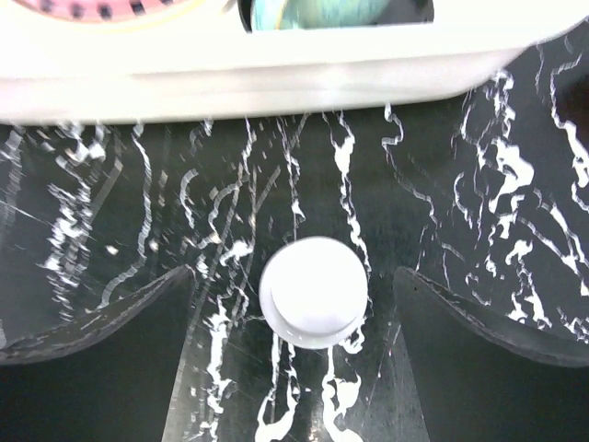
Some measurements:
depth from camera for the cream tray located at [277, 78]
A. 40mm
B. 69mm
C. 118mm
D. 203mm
D
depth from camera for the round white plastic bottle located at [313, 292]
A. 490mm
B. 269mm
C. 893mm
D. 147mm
D
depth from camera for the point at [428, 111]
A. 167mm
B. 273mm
B
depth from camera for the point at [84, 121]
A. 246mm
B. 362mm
A
